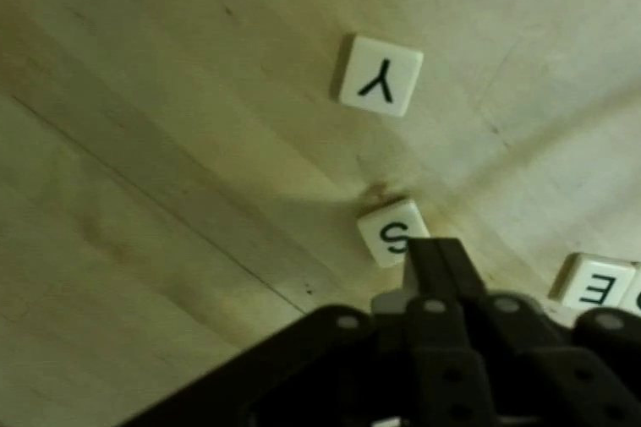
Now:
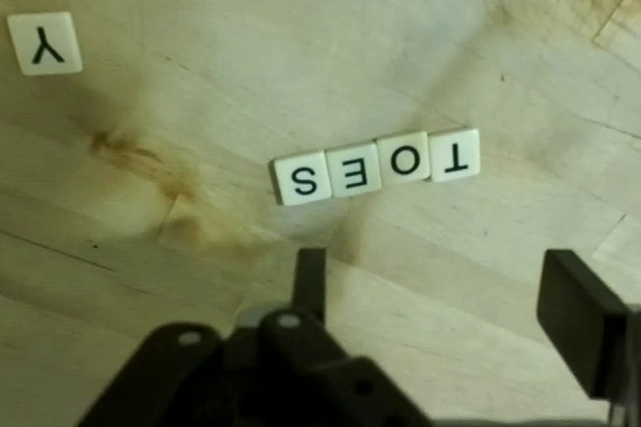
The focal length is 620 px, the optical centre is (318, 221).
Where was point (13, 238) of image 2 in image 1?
[228, 258]
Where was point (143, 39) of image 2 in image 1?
[481, 103]
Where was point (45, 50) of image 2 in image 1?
[378, 84]
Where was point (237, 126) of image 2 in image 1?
[526, 219]
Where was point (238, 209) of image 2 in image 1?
hidden
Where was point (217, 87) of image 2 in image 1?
[529, 175]
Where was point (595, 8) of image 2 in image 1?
out of view
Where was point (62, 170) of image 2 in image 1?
[318, 207]
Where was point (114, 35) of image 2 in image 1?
[452, 90]
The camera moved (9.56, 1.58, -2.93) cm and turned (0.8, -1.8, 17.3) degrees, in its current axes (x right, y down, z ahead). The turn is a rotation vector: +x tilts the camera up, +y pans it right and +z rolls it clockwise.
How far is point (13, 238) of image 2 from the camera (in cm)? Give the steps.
In image 1: (228, 258)
Lens distortion: small
Without the rotation = (228, 258) rotated by (-0.8, 1.8, -17.3) degrees = (264, 289)
Parallax in x = 264 − 13 = 251 px
Pixels from centre = 264 − 318 = -54 px
Depth = (focal length × move right − pixels from centre × move ahead) / parallax = (620 × 9.56 − (-54) × (-2.93)) / 251 = (5927.2 − 158.22) / 251 = 5768.98 / 251 = 23.0 cm
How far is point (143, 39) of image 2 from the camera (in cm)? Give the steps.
In image 1: (481, 103)
Lens distortion: small
Without the rotation = (481, 103) rotated by (-0.8, 1.8, -17.3) degrees = (460, 65)
Parallax in x = 460 − 143 = 317 px
Pixels from centre = 460 − 318 = 142 px
Depth = (focal length × move right − pixels from centre × move ahead) / parallax = (620 × 9.56 − 142 × (-2.93)) / 317 = (5927.2 − (-416.06)) / 317 = 6343.26 / 317 = 20.0 cm
